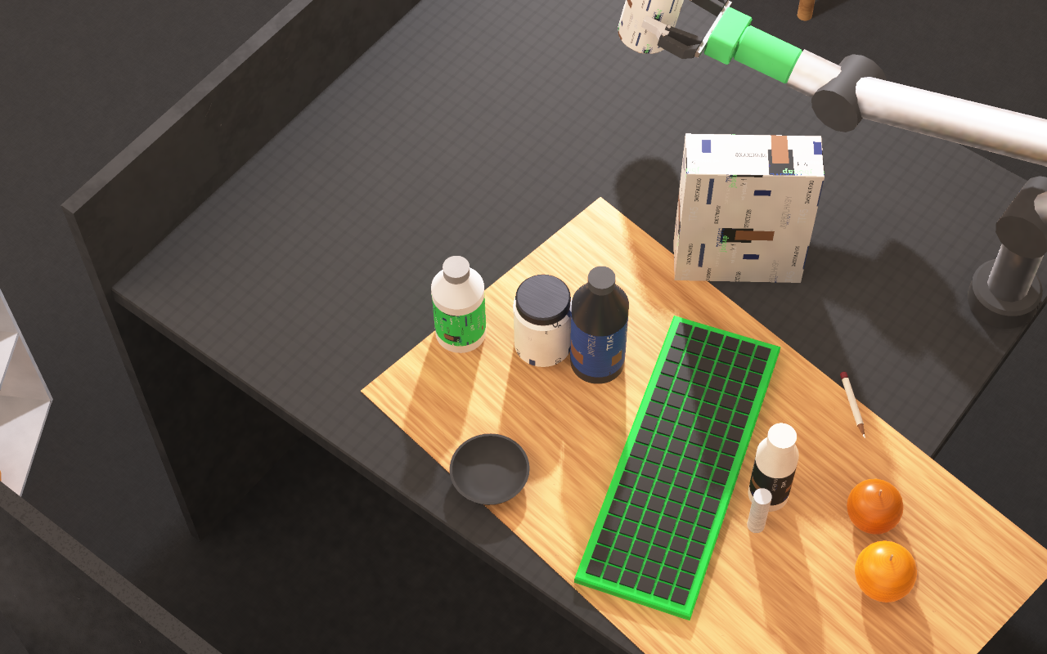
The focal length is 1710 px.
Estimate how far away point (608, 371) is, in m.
1.96
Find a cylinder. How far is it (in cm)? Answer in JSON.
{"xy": [759, 510], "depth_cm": 182.8}
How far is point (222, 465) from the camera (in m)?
2.56
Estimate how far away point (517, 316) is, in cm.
192.9
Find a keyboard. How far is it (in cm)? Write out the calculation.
Pixel: (678, 468)
Edges: (624, 447), (734, 483)
Apparent size = √((734 − 624)² + (483 − 447)²) = 116 px
Physical size ≈ 12.9 cm
Distance = focal length × physical size ÷ apparent size = 1710 × 12.9 ÷ 116 = 190.2 cm
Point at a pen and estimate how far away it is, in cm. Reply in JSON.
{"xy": [852, 401], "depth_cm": 195.4}
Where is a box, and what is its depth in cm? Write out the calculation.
Pixel: (747, 207)
Edges: (677, 206), (816, 209)
Apparent size = √((816 − 677)² + (209 − 206)²) = 139 px
Physical size ≈ 15.6 cm
Distance = focal length × physical size ÷ apparent size = 1710 × 15.6 ÷ 139 = 191.9 cm
